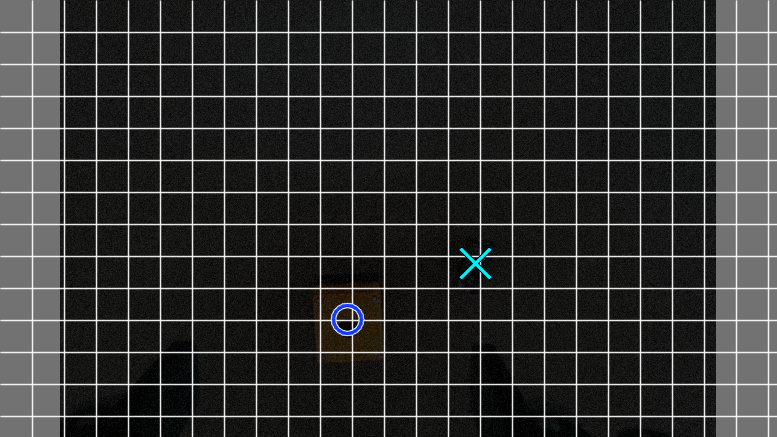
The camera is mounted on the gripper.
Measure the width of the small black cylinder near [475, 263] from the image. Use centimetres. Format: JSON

{"answer_cm": 3.4}

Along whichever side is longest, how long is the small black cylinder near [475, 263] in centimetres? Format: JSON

{"answer_cm": 6.7}

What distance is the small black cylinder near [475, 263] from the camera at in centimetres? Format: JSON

{"answer_cm": 53.3}

